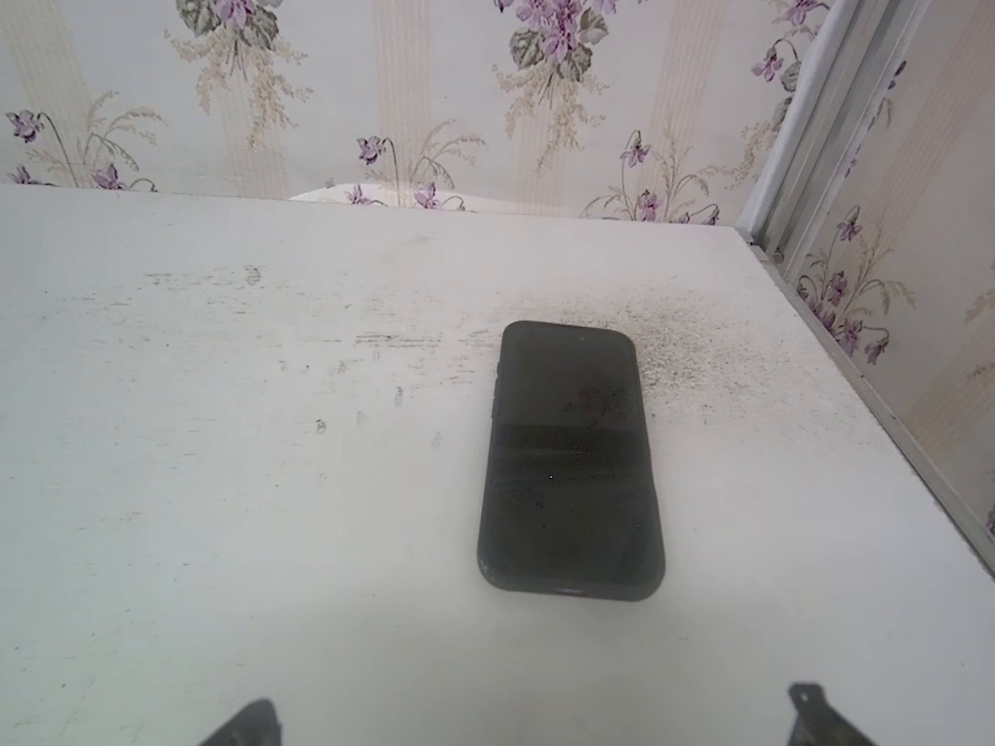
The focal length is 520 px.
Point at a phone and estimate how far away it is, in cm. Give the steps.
Position in the image: (570, 515)
Endpoints: (489, 453), (650, 467)
Size in the image = √((650 − 489)² + (467 − 453)²) = 162 px
True size ≈ 7.3 cm
Depth = focal length × true size / size in the image = 520 × 7.3 / 162 = 23.4 cm
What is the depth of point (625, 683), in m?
0.184
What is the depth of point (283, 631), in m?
0.182
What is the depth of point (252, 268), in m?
0.321
